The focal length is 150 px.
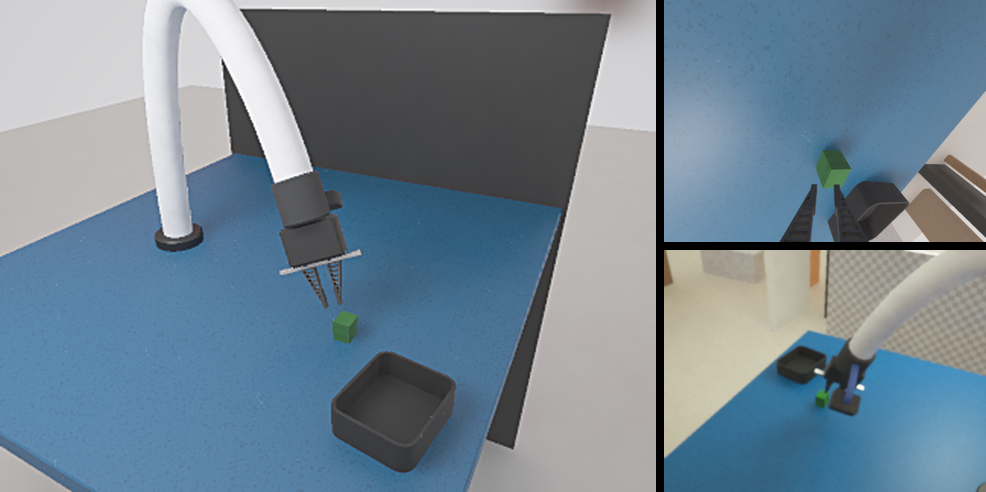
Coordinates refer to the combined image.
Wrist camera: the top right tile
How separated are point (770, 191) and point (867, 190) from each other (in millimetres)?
141

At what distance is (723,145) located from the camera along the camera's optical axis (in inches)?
5.28

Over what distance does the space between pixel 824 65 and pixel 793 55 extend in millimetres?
26

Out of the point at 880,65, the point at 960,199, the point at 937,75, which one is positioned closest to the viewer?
the point at 880,65

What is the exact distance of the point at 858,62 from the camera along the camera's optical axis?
135 mm

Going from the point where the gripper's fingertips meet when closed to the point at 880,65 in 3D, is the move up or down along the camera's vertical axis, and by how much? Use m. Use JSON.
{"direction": "up", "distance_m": 0.116}

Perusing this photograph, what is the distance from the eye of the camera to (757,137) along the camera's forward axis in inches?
5.55

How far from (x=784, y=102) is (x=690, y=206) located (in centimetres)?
15.0

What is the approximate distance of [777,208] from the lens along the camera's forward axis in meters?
0.207

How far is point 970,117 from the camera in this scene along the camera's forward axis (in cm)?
172.9

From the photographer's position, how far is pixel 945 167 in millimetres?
2087

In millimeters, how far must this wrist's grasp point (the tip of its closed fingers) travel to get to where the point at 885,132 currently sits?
107

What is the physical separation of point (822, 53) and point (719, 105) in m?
0.089

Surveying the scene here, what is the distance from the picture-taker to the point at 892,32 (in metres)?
0.131

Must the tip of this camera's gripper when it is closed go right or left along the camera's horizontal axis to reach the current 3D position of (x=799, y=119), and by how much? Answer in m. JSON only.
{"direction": "left", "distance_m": 0.025}

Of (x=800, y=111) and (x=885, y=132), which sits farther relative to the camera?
(x=885, y=132)

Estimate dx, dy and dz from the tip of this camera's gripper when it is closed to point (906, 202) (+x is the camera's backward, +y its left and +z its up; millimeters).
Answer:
(-108, -136, -72)

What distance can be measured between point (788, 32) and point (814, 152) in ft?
0.397

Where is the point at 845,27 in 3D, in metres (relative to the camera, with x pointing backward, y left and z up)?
(-0.117, -0.016, 0.072)

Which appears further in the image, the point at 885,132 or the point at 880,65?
the point at 885,132

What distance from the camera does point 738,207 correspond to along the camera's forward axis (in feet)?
0.596

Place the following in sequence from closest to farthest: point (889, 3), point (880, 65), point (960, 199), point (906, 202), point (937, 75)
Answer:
point (889, 3), point (880, 65), point (937, 75), point (906, 202), point (960, 199)

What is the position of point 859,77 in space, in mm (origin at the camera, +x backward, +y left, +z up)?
(-143, -32, 41)

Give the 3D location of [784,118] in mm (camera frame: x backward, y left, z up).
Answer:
(-140, 37, 2)

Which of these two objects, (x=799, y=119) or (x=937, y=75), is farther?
(x=937, y=75)

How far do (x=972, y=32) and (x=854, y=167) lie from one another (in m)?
0.203

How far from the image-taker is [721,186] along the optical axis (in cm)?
15.7
